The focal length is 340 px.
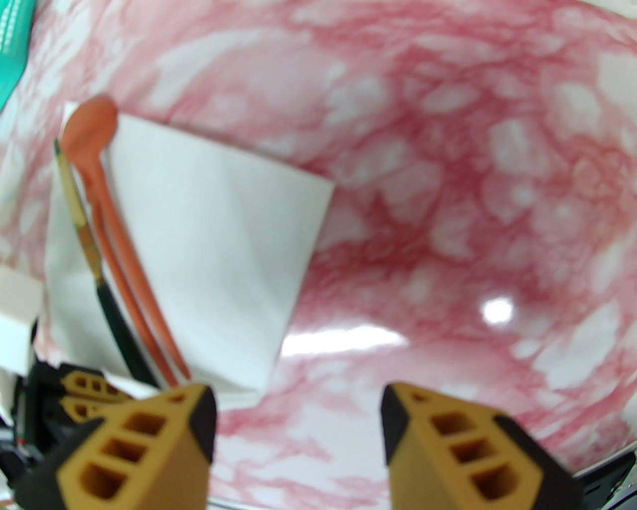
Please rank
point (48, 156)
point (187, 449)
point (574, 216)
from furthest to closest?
point (48, 156) > point (574, 216) > point (187, 449)

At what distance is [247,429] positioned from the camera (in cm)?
16.5

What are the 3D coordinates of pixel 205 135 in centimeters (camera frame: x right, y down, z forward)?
(-4.2, -4.7, 14.0)

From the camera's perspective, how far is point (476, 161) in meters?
0.11

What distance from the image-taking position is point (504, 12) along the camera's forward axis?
0.286 ft

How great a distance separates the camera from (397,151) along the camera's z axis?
0.12 m

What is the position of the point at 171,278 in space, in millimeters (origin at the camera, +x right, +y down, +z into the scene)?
(-65, 19, 159)

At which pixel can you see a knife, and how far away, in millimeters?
[83, 239], 176 millimeters

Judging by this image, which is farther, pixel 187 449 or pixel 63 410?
pixel 63 410

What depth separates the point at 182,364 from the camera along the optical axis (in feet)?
0.55

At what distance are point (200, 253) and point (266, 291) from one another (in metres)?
0.04

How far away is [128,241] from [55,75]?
0.17m

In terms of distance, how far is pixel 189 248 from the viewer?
0.15 metres

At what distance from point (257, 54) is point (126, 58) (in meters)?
0.09

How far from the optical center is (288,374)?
0.486ft

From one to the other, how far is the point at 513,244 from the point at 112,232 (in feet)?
0.62

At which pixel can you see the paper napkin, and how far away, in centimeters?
(213,249), 14.8 centimeters

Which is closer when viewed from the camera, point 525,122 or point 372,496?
point 525,122

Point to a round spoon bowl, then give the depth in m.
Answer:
[92,130], 0.148 m

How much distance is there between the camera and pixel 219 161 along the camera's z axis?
0.14 meters
